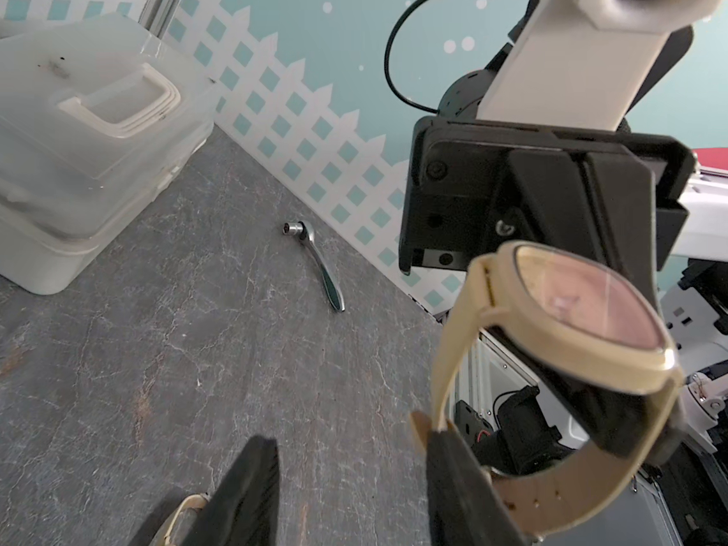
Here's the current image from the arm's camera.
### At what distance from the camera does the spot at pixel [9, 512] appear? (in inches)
About 10.9 in from the camera.

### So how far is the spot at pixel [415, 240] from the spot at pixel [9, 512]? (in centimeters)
Just about 30.3 cm.

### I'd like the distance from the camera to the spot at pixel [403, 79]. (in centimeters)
The camera is 69.0 cm from the spot at pixel [403, 79].

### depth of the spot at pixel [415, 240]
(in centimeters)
That's 17.4 cm.

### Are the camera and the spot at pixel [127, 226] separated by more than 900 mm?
no

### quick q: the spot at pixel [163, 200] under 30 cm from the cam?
no

